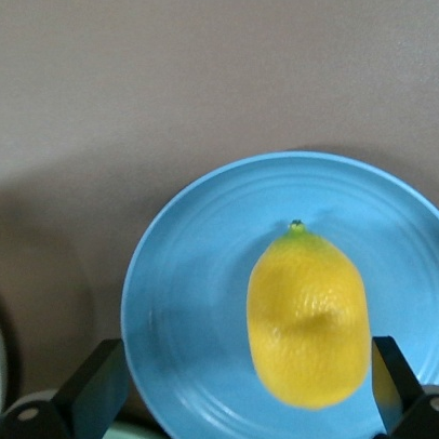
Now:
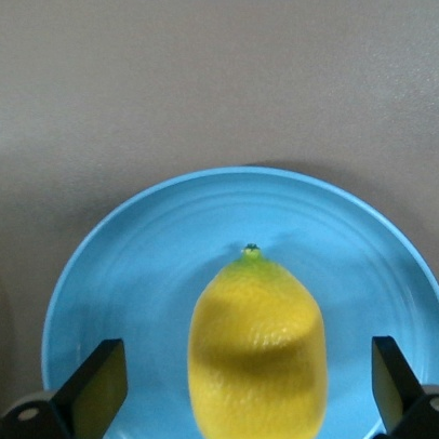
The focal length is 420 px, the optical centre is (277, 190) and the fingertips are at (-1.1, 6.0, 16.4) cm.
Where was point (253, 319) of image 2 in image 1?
[303, 282]
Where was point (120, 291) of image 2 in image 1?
[182, 268]
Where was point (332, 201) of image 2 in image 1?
[366, 179]
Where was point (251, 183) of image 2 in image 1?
[292, 166]
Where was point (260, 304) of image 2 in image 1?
[307, 270]
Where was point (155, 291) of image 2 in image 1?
[212, 266]
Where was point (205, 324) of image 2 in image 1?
[261, 290]
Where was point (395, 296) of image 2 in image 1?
[428, 262]
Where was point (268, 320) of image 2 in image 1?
[316, 283]
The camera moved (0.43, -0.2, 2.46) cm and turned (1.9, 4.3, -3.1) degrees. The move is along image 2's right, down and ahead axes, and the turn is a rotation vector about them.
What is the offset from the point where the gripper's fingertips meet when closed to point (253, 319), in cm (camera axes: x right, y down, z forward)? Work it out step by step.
Same point in image 1: (303, 282)
Lens distortion: small
With the camera's turn undone = (303, 282) rotated by (-1.9, -4.3, 3.1) degrees = (266, 297)
Disparity in y = 297 − 319 = -22 px
Pixels from centre = 297 − 190 = 107 px
Depth = (focal length × move down − pixels from centre × move ahead) ÷ disparity = (420 × (-0.2) − 107 × 2.46) ÷ (-22) = (-84 − 263.22) ÷ (-22) = -347.22 ÷ (-22) = 15.8 cm
Right of the camera = (x − centre x) × depth ÷ focal length = (253 − 277) × 15.8 ÷ 420 = -0.9 cm
Down from the camera = (y − centre y) × depth ÷ focal length = (319 − 190) × 15.8 ÷ 420 = 4.9 cm
Offset = (right, down, depth) − fingertips = (-0.9, 4.9, 15.8) − (-1.1, 6.0, 16.4) = (0.2, -1.1, -0.6) cm
If I closed now, would that point be between the fingertips? maybe
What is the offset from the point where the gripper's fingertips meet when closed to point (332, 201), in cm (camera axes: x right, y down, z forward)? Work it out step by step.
Same point in image 1: (366, 179)
Lens distortion: small
With the camera's turn undone = (366, 179) rotated by (-1.9, -4.3, 3.1) degrees = (334, 197)
Disparity in y = 197 − 201 = -4 px, too small to triangulate
Estimated depth ≈ 19.4 cm
Right of the camera = (x − centre x) × depth ÷ focal length = (332 − 277) × 19.4 ÷ 420 = 2.5 cm
Down from the camera = (y − centre y) × depth ÷ focal length = (201 − 190) × 19.4 ÷ 420 = 0.5 cm
Offset = (right, down, depth) − fingertips = (2.5, 0.5, 19.4) − (-1.1, 6.0, 16.4) = (3.6, -5.5, 3.0) cm
If I closed now, would that point be between the fingertips? no
